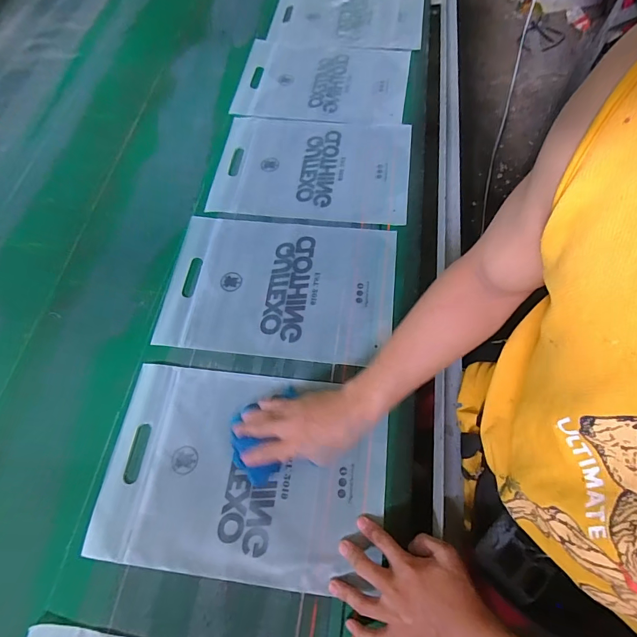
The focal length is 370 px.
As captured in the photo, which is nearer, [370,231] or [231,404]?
[231,404]

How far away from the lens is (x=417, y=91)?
33.39 inches

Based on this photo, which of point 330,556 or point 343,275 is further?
point 343,275

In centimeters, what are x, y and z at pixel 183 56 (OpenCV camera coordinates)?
(-31.6, -61.1, 87.1)

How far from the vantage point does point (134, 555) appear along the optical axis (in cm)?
46.0

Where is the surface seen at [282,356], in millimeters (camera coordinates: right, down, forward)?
(-54, 58, 561)

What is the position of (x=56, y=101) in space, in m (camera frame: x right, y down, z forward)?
(-0.586, -0.484, 0.833)

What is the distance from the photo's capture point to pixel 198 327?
1.925 feet

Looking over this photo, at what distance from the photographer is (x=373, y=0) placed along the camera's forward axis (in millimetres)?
933

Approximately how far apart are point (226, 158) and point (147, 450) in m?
0.54

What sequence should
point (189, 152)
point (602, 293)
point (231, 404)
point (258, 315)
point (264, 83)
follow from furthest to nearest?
point (264, 83), point (189, 152), point (258, 315), point (231, 404), point (602, 293)

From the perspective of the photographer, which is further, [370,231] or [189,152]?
[189,152]

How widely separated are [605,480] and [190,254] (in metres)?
0.62

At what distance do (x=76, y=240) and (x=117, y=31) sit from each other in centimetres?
54.9

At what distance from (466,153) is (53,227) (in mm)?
1779

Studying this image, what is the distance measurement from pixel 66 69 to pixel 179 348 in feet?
2.56

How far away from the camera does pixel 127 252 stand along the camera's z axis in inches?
26.26

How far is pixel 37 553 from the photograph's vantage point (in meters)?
0.46

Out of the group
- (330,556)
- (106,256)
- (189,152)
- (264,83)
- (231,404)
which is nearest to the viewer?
(330,556)

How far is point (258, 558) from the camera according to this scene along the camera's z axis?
45.4cm

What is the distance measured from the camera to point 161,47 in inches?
33.58

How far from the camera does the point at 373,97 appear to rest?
2.592ft

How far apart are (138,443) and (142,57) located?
84.0 cm
